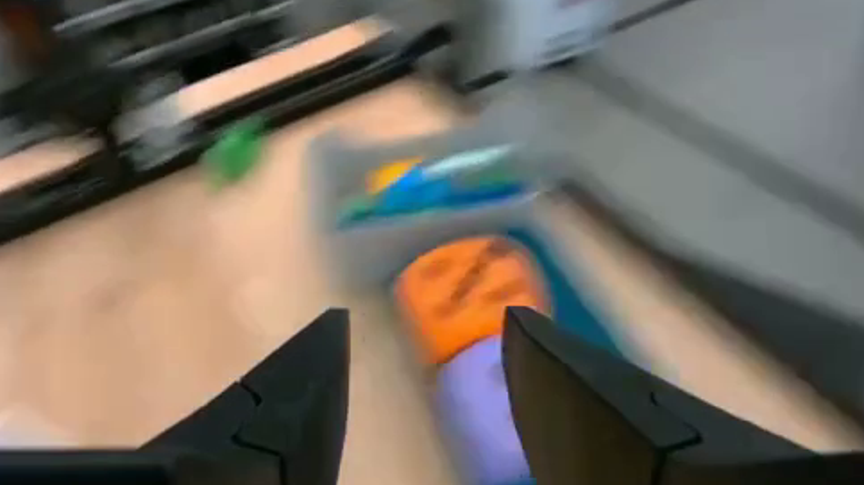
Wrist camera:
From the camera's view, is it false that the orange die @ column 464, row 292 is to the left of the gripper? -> Yes.
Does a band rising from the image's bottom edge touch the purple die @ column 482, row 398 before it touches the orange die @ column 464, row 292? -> Yes.
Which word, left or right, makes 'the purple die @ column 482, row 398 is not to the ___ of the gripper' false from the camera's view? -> Right.
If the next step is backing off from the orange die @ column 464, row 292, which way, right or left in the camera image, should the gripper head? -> Left.
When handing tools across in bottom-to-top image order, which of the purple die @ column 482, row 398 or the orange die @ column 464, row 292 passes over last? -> The orange die.
